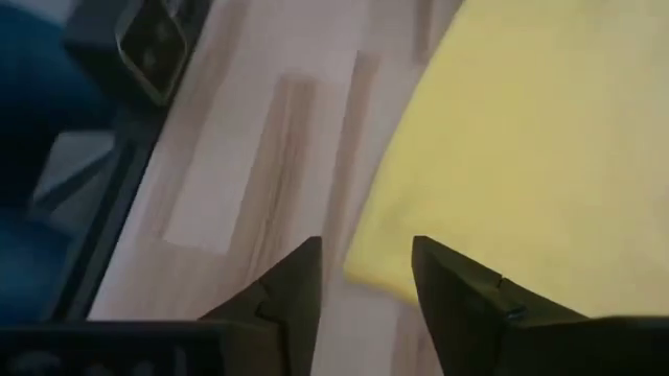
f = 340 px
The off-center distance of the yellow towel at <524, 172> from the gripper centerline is 93 mm right.
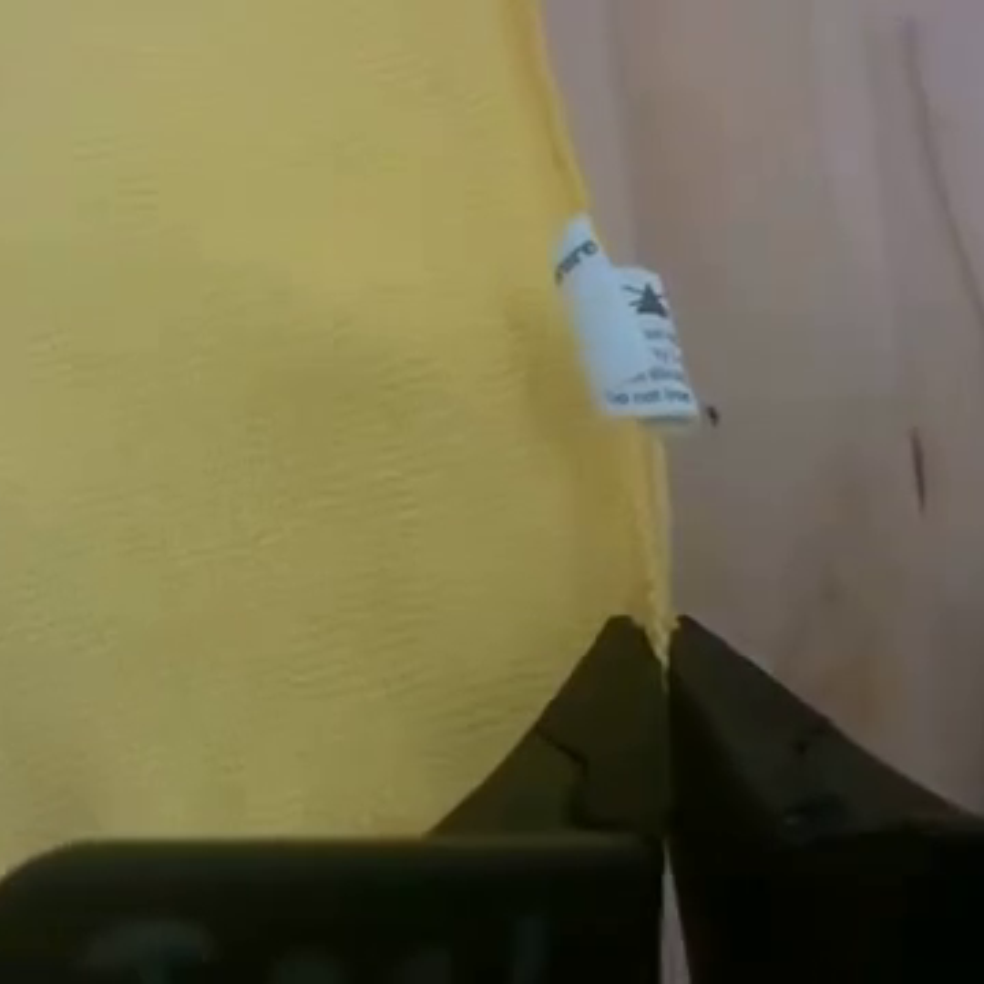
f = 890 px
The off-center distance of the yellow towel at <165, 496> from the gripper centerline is 64 mm left.
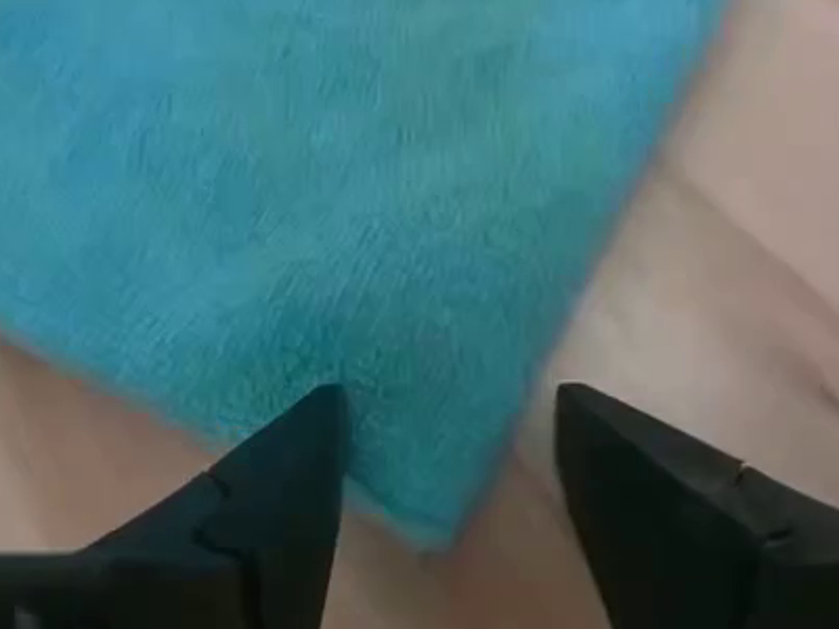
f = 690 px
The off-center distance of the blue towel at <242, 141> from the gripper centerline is 38 mm left.
